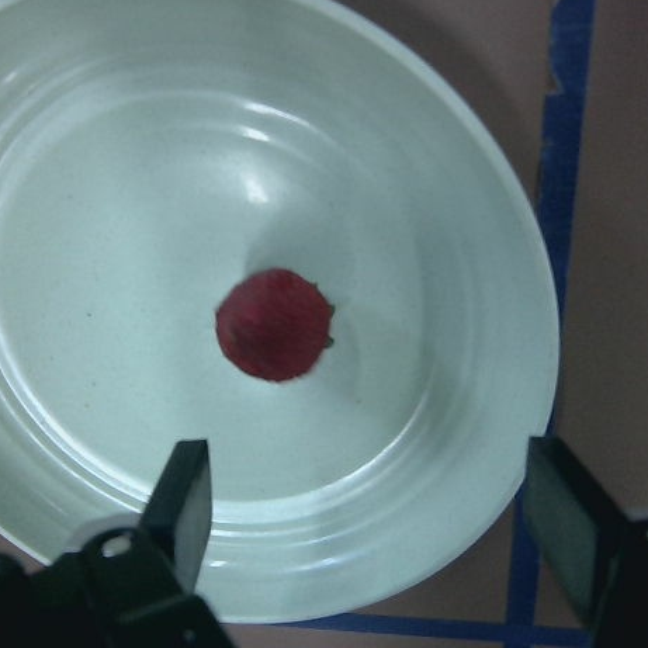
If you faced the camera, which of your ears, left or right, would be farther from the plate at 110,148? left
To centre the plate at 110,148, which direction would be counterproductive to pan, left or right? right
